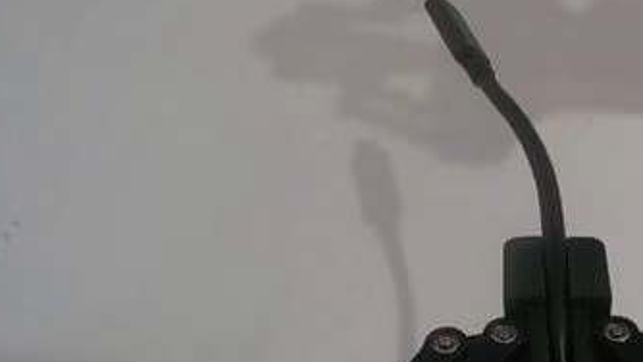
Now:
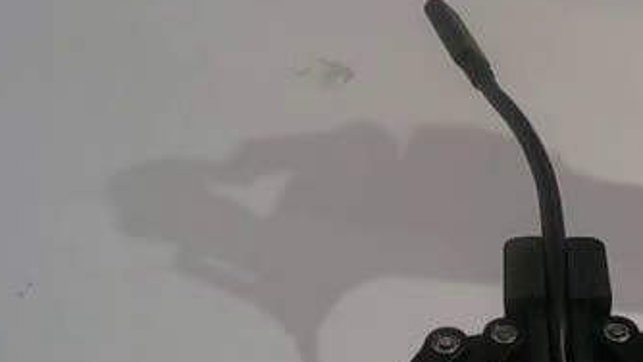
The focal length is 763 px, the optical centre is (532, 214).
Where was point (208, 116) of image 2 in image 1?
[205, 26]
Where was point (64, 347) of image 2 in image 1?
[53, 304]
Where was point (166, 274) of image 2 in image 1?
[165, 214]
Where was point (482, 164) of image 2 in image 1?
[529, 67]
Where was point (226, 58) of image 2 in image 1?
out of view
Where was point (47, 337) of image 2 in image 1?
[33, 294]
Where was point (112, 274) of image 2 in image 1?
[103, 216]
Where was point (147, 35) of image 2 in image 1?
out of view
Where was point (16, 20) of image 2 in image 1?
out of view
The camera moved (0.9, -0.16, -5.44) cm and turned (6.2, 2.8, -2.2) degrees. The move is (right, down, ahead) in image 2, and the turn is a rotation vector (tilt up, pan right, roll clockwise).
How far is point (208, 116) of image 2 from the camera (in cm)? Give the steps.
Same point in image 1: (205, 26)
Lens distortion: small
Corrected for the turn = (205, 26) rotated by (-6.2, -2.8, 2.2) degrees = (173, 95)
Shift in x = 173 - 208 = -35 px
Pixels from centre = 173 - 532 = -359 px
Depth = (focal length · move right - pixels from centre · move ahead) / shift = (763 · 0.9 - (-359) · (-5.44)) / (-35) = (686.7 - 1952.96) / (-35) = -1266.26 / (-35) = 36.2 cm
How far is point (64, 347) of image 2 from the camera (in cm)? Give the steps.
Same point in image 1: (53, 304)
Lens distortion: small
Corrected for the turn = (53, 304) rotated by (-6.2, -2.8, 2.2) degrees = (-15, 373)
Shift in x = -15 - 64 = -79 px
Pixels from centre = -15 - 532 = -547 px
Depth = (focal length · move right - pixels from centre · move ahead) / shift = (763 · 0.9 - (-547) · (-5.44)) / (-79) = (686.7 - 2975.68) / (-79) = -2288.98 / (-79) = 29.0 cm
